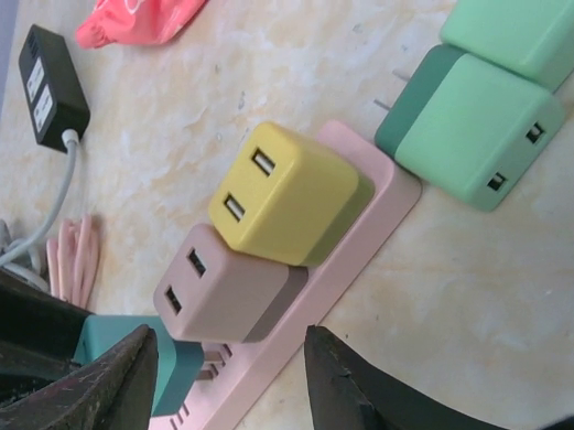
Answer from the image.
Prompt: Does the teal plug @ column 472, row 124 appear somewhere other than left of the photo's centre?
Response: Yes.

Prompt: If the yellow USB plug @ column 293, row 195 were nudged slightly to the left from the camera's view, would the yellow USB plug @ column 293, row 195 and the teal plug @ column 472, row 124 end up further apart or closer together?
Response: Further apart.

Prompt: If the yellow USB plug @ column 293, row 195 and the green plug @ column 533, row 35 are sorted by x with reverse=True, which ends up last, the yellow USB plug @ column 293, row 195 or the green plug @ column 533, row 35?
Response: The yellow USB plug.

Prompt: Trimming the picture strip by strip from its top, does the green plug @ column 533, row 35 survive longer than the teal plug @ column 472, row 124?
Response: No.

